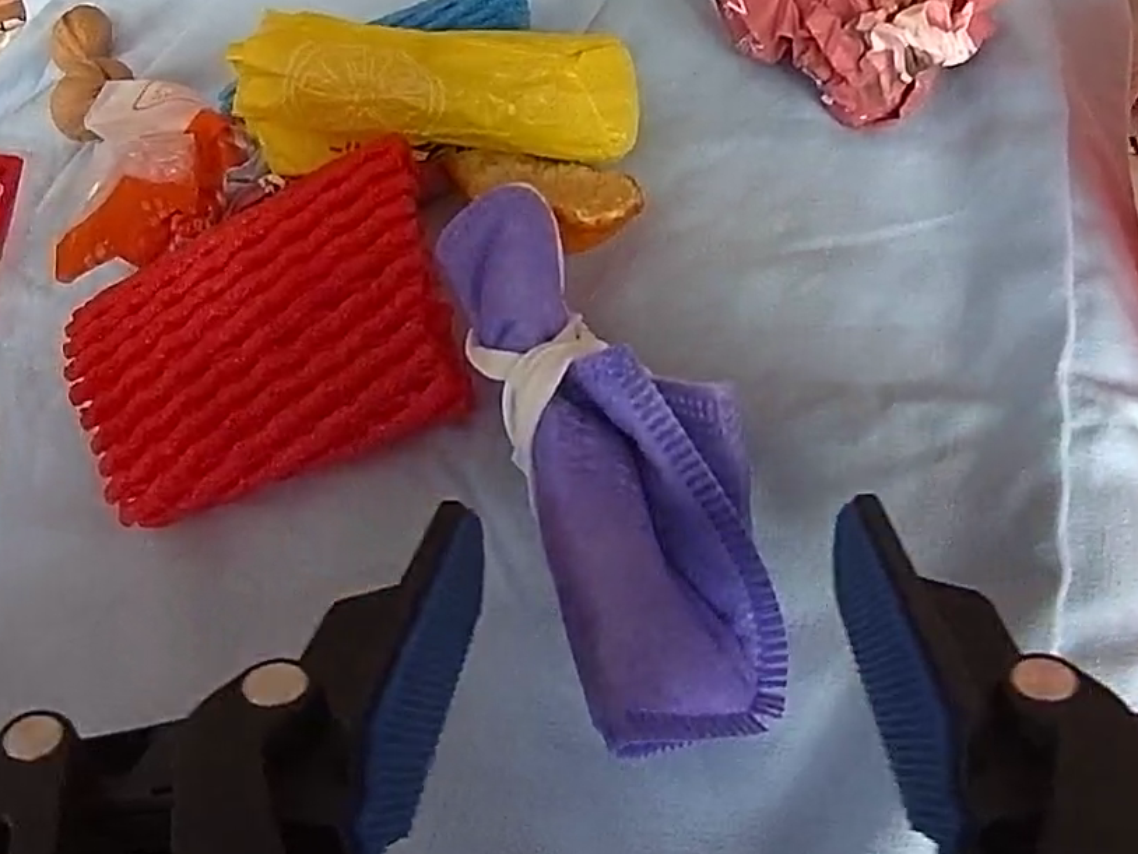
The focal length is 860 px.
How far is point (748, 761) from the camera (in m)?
0.118
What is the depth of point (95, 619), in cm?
15.3
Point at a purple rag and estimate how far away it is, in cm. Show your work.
Position in the image: (634, 470)
Endpoints: (530, 494), (739, 424)
Apparent size = √((739 - 530)² + (494 - 424)²) = 220 px
Physical size ≈ 3.3 cm
Depth = focal length · physical size / apparent size = 860 · 3.3 / 220 = 12.9 cm
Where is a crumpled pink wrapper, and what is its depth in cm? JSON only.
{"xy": [845, 4], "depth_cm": 18.9}
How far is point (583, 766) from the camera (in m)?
0.122
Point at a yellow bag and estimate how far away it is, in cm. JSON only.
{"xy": [441, 88], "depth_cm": 17.9}
